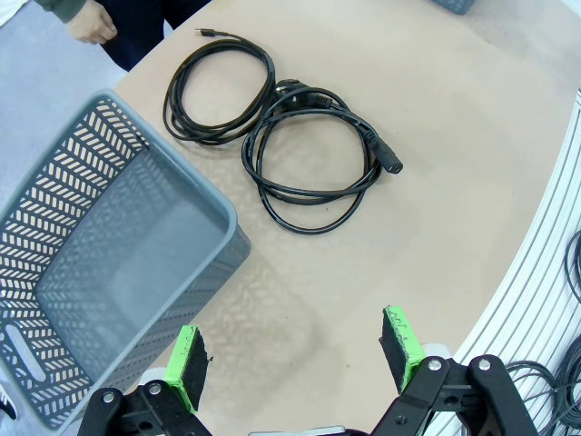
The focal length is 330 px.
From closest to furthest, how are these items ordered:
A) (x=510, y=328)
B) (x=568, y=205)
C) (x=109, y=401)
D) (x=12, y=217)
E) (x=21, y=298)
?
(x=109, y=401) < (x=12, y=217) < (x=21, y=298) < (x=510, y=328) < (x=568, y=205)

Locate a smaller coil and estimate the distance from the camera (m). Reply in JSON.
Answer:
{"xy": [219, 86], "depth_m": 0.410}

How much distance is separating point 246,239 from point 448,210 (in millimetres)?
234

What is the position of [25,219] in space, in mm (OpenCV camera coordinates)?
(-307, -4, 294)

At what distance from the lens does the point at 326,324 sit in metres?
0.341

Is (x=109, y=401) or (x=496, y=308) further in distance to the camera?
(x=496, y=308)

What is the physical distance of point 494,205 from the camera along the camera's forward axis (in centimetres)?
35.5

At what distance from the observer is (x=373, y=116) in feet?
1.269

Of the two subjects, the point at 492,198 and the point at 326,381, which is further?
the point at 492,198

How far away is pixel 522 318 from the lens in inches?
17.82

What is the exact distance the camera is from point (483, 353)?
447mm

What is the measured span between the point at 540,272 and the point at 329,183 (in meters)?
0.437

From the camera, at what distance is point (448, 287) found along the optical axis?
34.0 centimetres

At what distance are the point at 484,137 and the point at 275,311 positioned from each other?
345 mm

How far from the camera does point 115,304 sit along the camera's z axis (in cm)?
35.6

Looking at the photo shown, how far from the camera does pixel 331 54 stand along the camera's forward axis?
41.0 cm

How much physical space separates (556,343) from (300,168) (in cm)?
56.9

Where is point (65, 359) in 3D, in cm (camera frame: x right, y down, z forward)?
(-28.7, 17.5, 32.5)
